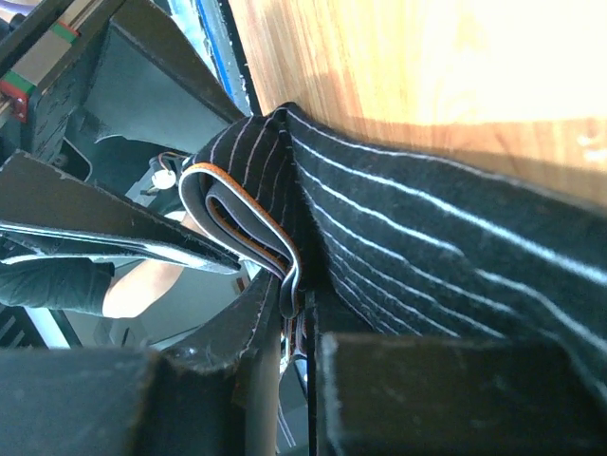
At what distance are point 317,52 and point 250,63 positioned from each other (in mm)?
105

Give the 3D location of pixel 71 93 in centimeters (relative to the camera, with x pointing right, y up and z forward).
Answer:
(-8.7, 5.0, 15.3)

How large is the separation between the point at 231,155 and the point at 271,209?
0.067 ft

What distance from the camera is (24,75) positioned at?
0.123 m

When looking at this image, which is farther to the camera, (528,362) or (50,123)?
(50,123)

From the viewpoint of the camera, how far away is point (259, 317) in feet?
0.309

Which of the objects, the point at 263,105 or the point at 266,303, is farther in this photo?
the point at 263,105

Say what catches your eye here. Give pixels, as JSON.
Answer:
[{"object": "black striped underwear", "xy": [484, 267]}]

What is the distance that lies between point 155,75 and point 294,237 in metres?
0.082

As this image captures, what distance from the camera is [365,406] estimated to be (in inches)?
1.22

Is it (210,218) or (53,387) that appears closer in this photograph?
(53,387)

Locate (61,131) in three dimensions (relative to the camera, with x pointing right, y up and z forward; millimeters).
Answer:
(-102, 41, 173)

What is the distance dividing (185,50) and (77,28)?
3.6 centimetres

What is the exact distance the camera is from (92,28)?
0.135 m

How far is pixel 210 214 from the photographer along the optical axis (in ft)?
0.414

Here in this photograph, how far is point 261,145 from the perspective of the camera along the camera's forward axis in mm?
131

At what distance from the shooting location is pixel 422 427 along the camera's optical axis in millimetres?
30

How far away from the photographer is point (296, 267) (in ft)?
0.409
